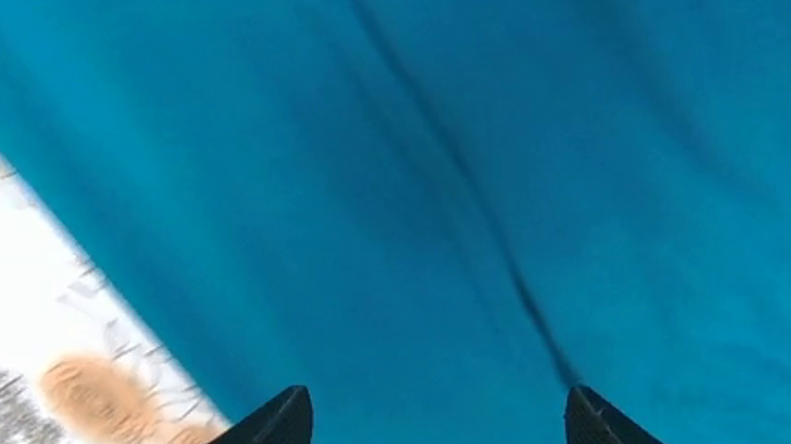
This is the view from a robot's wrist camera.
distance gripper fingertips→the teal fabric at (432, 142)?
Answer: ~6.3 cm
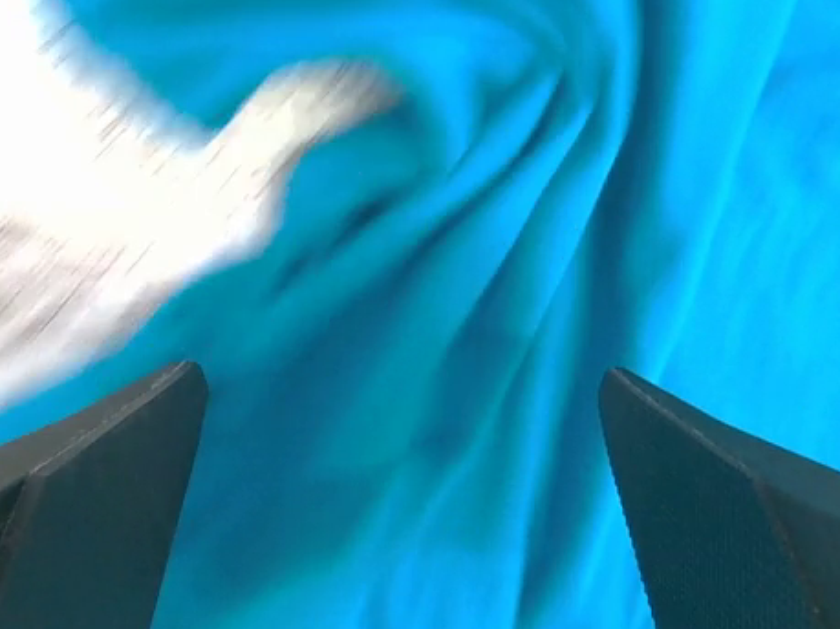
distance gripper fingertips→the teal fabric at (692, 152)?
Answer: ~9.8 cm
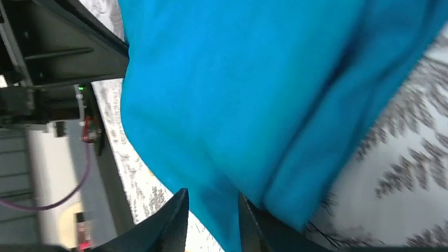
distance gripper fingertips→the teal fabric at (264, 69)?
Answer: ~6.8 cm
